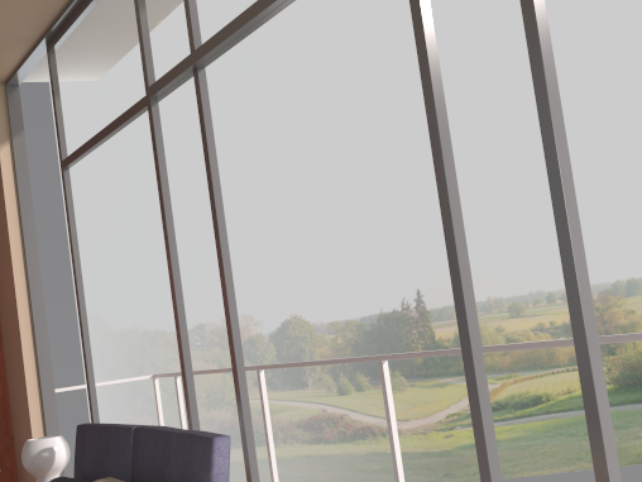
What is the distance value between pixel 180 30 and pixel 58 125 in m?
19.1

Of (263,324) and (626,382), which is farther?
(263,324)

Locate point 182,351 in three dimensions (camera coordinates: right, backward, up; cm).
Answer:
(-61, -497, -49)

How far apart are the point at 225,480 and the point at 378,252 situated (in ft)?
67.1

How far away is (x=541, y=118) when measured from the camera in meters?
2.74

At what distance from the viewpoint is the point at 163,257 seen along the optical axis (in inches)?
985

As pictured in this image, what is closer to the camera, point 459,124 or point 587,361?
point 587,361

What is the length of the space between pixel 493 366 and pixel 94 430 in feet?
63.0

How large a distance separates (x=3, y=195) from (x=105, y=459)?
3.29m

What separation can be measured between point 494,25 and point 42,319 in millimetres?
17964

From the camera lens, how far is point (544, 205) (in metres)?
23.3

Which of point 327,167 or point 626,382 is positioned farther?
point 327,167

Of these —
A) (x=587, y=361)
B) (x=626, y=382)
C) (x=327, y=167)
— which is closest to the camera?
(x=587, y=361)

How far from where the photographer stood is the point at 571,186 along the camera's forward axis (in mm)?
2705

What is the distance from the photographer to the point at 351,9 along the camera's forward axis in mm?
24383

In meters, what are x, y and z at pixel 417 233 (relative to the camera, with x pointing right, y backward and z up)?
(2.05, -23.85, 0.16)

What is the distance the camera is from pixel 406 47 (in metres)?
24.1

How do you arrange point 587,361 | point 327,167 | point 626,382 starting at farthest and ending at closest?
point 327,167 → point 626,382 → point 587,361

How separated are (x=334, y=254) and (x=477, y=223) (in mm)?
3126

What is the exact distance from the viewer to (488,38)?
23.7 m

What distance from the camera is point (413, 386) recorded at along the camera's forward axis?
77.8 feet

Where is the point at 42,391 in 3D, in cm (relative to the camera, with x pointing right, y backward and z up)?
(-182, -732, -98)

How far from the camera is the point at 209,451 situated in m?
3.64
